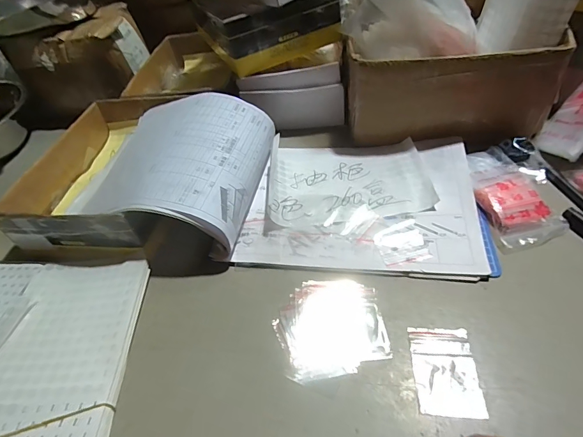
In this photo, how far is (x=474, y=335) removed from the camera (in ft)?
1.02

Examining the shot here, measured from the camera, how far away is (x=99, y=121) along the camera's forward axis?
22.31 inches

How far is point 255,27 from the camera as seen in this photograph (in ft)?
1.61

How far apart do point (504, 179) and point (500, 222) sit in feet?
0.20

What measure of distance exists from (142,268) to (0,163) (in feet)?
1.38

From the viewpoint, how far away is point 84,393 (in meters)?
0.30

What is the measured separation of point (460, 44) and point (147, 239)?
459 mm

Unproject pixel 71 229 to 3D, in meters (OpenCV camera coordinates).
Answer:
(-0.238, 0.012, 0.390)

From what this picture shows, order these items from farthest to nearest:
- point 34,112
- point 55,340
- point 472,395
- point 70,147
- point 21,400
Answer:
point 34,112 > point 70,147 > point 55,340 > point 21,400 > point 472,395

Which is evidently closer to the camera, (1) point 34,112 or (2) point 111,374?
(2) point 111,374

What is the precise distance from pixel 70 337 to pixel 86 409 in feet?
0.28

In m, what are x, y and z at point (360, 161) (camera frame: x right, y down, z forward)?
(0.094, -0.077, 0.495)

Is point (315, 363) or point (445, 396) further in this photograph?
point (315, 363)

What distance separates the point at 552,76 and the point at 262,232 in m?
0.39

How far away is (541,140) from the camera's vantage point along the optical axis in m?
0.47

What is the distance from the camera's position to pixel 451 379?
0.939 feet

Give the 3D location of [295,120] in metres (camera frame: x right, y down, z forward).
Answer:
(0.007, -0.152, 0.563)

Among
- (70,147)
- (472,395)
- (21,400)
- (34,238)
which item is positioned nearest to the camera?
(472,395)

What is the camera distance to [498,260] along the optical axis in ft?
1.17

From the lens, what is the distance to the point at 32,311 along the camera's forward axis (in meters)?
0.37

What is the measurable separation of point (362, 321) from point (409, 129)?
28.8 cm

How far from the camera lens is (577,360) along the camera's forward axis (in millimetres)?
291

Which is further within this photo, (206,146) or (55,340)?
(206,146)
